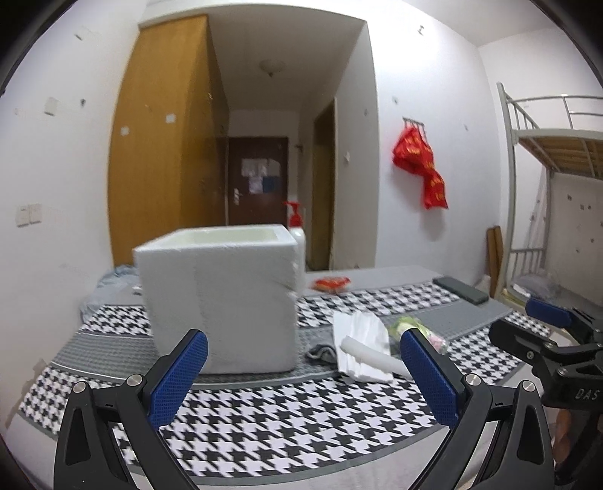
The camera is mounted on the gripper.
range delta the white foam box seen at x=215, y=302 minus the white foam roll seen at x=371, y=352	-1.7 inches.
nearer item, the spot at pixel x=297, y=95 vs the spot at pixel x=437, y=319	The spot at pixel x=437, y=319.
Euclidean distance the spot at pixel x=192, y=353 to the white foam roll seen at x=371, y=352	9.3 inches.
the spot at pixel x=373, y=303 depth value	17.9 inches.
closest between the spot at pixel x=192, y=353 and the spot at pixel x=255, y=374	The spot at pixel x=192, y=353.
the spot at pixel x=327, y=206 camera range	113.7 inches.
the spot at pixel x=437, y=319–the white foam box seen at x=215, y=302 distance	15.0 inches.
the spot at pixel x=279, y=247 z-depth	8.8 inches.
